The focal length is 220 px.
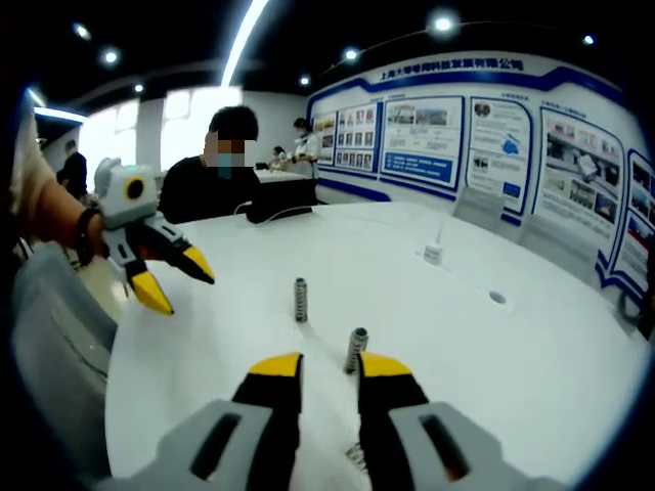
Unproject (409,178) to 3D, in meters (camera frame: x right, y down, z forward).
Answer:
(0.955, -0.901, 2.360)

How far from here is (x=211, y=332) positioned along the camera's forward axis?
0.216m

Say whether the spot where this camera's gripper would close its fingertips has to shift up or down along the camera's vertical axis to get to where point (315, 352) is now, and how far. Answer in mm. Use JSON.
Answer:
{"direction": "down", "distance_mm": 44}

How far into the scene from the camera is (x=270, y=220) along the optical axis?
2.067ft

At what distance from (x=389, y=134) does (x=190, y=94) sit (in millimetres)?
3973

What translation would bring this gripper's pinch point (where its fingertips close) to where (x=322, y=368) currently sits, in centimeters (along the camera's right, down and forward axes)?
(-1.2, 5.4, 6.8)

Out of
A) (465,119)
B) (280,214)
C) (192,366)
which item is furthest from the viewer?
(465,119)

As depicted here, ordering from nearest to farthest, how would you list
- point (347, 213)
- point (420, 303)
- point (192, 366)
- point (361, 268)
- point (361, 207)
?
point (192, 366)
point (420, 303)
point (361, 268)
point (347, 213)
point (361, 207)

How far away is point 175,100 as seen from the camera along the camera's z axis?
2636 millimetres

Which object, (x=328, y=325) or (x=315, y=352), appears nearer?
(x=315, y=352)

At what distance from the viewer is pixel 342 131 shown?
3.219 meters

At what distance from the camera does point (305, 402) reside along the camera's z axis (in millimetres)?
156

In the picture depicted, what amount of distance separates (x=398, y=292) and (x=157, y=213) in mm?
371

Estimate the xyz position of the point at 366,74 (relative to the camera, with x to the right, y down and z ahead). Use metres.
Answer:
(0.554, -2.741, 2.408)

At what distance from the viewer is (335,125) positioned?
3350mm

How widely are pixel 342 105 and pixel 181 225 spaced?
3562 mm

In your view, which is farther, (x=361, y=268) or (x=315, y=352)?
(x=361, y=268)

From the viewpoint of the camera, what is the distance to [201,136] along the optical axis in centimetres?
328.1

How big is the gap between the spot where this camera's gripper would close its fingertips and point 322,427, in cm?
8.2

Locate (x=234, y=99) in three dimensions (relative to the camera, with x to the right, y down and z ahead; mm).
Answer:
(-1984, -3183, 3289)

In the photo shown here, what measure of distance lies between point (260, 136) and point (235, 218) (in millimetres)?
4200

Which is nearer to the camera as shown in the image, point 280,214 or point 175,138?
point 280,214

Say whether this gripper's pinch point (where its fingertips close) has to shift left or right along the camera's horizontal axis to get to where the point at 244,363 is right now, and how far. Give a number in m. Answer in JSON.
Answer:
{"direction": "left", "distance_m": 0.092}

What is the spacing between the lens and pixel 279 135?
13.430 feet

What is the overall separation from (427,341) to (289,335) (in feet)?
0.548

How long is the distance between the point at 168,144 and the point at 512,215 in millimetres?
5462

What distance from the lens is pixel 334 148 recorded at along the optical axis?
3.512m
